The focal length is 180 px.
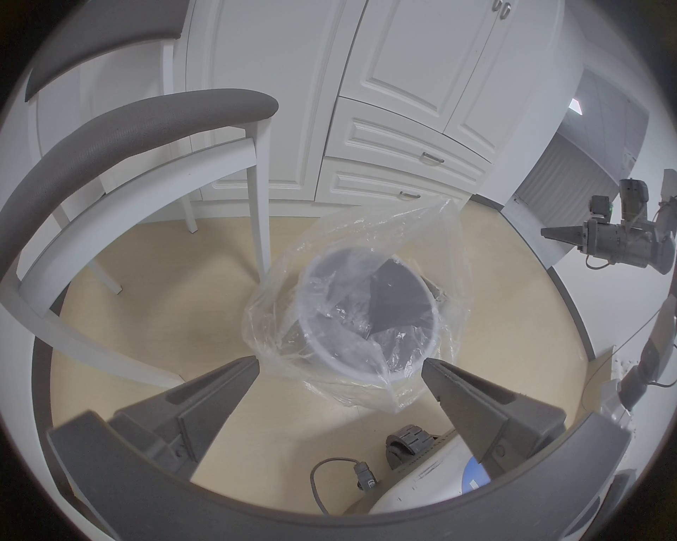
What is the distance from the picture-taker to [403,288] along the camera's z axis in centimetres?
32.8

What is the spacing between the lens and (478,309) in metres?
0.65

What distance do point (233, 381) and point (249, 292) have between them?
1.474 feet

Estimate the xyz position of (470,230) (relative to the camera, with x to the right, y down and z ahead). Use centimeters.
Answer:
(92.4, -28.3, 109.4)

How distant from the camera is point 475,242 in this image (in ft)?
3.33

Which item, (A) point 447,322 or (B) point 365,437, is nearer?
(A) point 447,322

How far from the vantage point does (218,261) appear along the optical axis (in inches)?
19.64

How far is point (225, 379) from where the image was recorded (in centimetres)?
6.4

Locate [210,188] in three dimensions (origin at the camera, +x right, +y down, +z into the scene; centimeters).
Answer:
(-42.1, -27.1, 49.3)

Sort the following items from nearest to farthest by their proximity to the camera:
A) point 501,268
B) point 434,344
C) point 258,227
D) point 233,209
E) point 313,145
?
1. point 434,344
2. point 258,227
3. point 313,145
4. point 233,209
5. point 501,268

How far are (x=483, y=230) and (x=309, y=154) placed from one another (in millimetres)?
1437

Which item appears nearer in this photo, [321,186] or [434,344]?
[434,344]

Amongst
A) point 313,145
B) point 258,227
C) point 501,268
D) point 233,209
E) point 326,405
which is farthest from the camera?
point 501,268

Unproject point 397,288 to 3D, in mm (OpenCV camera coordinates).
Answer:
(111, 32, 335)

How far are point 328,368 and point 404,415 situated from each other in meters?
0.34

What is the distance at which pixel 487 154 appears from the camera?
1.911 ft

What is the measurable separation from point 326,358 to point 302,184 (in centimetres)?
56.3

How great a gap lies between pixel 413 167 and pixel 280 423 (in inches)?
34.11

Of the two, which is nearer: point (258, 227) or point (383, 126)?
point (258, 227)

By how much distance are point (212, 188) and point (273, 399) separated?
2.085ft

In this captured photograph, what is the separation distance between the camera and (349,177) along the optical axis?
0.60 metres

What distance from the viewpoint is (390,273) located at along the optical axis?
0.34 meters

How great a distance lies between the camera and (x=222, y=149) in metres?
0.17
